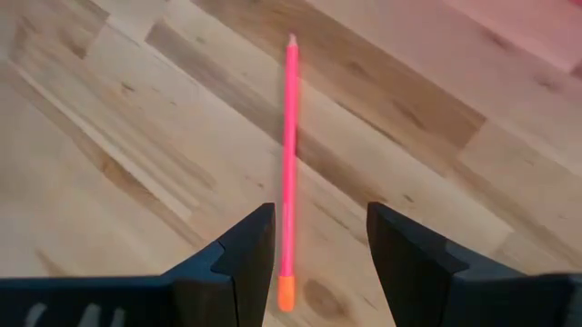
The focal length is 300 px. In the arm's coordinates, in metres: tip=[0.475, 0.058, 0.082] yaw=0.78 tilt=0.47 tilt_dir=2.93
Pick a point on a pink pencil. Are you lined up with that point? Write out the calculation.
Pink pencil: at (290, 163)
Going straight down, the gripper lands at: (348, 196)
Gap right in the image ~ -0.037 m
Gap up in the image ~ 0.021 m
Image right, in the arm's axes = (cos(yaw), sin(yaw)) = (cos(0.78), sin(0.78)) = (0.711, 0.703)
Image up, in the arm's axes = (-sin(yaw), cos(yaw)) = (-0.703, 0.711)
Move = gap right * image right + gap up * image up = -0.037 * (0.711, 0.703) + 0.021 * (-0.703, 0.711) = (-0.041, -0.011) m
Goal = tip + move = (0.475, 0.058) + (-0.041, -0.011) = (0.434, 0.047) m
Length of the move = sqrt((-0.041)**2 + (-0.011)**2) = 0.042 m
Lined up (within 0.02 m)? 0.042 >= 0.02, so no
